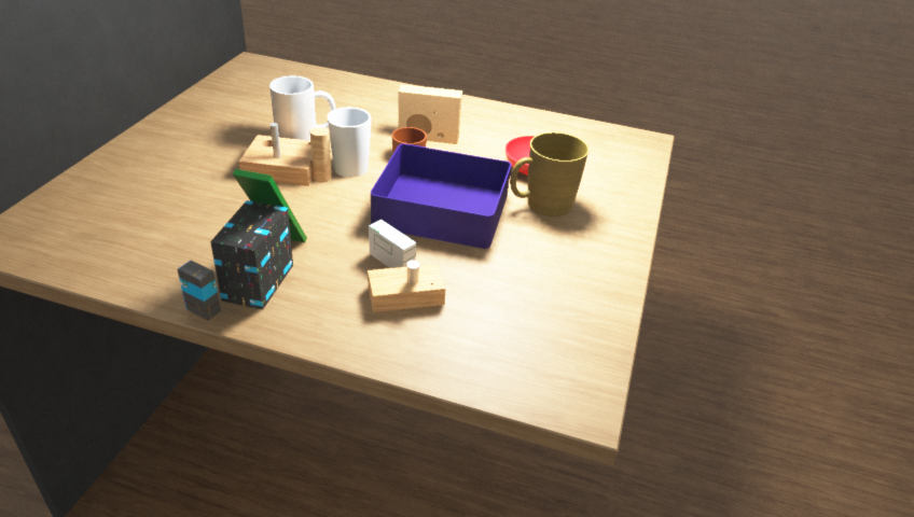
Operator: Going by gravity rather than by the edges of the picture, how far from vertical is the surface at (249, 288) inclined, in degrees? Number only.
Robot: 0
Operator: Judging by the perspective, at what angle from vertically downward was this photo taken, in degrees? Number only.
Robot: 52
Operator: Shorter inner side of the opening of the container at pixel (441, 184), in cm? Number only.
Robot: 16.1
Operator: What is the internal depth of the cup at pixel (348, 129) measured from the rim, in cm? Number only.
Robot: 9.5
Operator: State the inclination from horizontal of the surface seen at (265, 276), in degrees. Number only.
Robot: 90
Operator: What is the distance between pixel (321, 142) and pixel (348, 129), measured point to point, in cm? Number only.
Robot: 4.8
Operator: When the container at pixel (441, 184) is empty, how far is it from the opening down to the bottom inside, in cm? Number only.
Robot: 5.8
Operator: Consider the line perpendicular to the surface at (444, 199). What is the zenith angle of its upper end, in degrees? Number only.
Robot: 0
